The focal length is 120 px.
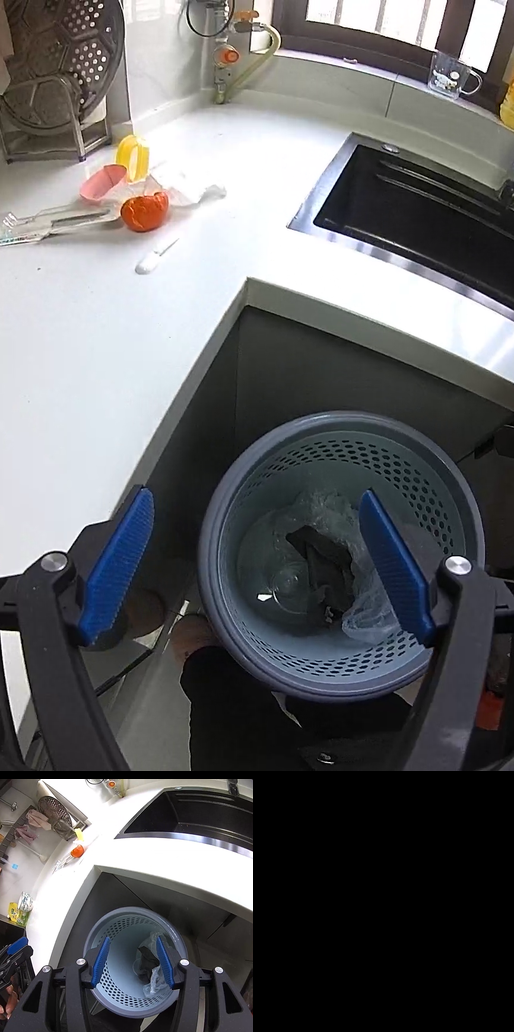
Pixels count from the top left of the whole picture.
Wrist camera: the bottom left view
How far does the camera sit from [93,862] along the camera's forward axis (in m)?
0.319

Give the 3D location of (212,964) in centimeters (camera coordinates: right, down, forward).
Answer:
(59.5, 40.6, 59.7)

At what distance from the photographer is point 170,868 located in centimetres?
17.9

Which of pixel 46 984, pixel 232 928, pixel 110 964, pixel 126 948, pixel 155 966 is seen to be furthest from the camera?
pixel 126 948

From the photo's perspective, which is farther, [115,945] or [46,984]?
[115,945]

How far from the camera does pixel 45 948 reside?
1.055ft

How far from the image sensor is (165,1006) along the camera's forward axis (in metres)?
0.161

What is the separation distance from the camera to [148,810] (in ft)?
1.065

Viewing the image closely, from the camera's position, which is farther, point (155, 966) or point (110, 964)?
point (110, 964)

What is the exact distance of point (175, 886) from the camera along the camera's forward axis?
7.13 inches

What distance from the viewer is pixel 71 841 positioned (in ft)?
1.951

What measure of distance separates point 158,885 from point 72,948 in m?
0.326

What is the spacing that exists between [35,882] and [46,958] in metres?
0.598

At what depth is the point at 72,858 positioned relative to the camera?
0.439 m

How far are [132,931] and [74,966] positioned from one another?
1.080 feet

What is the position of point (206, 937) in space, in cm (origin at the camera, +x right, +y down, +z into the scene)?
(45.4, 18.1, 55.0)

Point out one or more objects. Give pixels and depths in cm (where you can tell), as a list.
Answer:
- crumpled clear plastic bag [154,982]
- dark rag [146,961]: 35.3 cm

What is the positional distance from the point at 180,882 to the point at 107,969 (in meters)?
0.334
